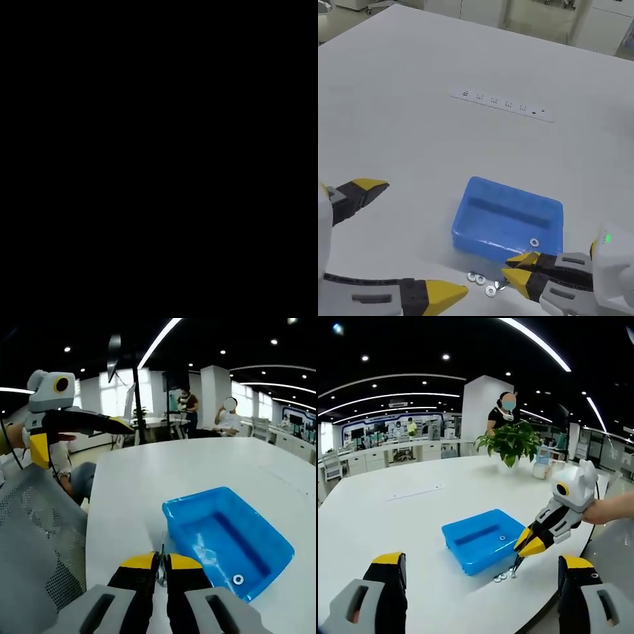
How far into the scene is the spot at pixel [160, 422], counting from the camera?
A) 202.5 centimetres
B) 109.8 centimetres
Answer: A
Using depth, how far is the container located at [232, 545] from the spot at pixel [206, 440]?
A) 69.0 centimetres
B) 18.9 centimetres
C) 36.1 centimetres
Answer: A
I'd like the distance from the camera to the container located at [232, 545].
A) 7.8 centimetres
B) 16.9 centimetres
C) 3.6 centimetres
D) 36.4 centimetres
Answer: B
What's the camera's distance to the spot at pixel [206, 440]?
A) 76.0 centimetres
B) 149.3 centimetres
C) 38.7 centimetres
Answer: A
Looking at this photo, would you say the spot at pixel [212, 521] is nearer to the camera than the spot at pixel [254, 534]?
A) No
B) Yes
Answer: A
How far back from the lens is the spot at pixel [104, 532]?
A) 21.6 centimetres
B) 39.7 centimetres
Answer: A
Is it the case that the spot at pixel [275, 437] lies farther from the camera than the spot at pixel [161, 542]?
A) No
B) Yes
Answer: B
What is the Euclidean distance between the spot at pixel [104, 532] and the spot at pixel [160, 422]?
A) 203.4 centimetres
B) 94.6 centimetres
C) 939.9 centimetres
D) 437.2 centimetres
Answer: A
